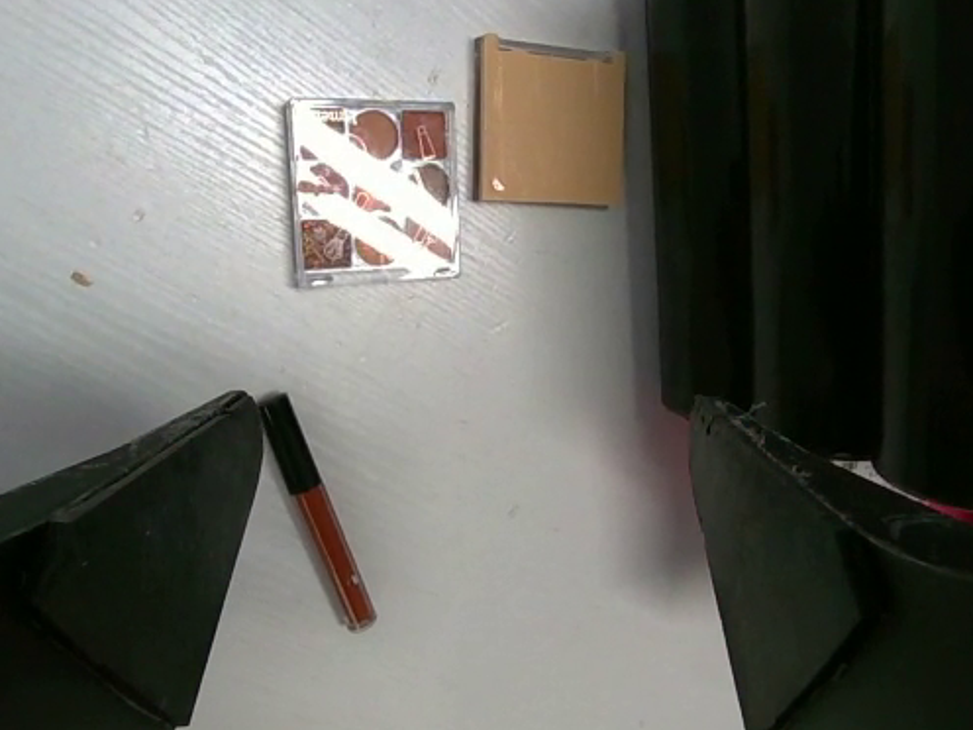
The distance separating the tan square from the fingertips is 21 cm.
The slim red tube has a depth from the camera of 30 cm.
In this image, the slim red tube sits on the gripper's left.
Measured left/right from the fingertips, the patterned palette sits 5 cm to the left.
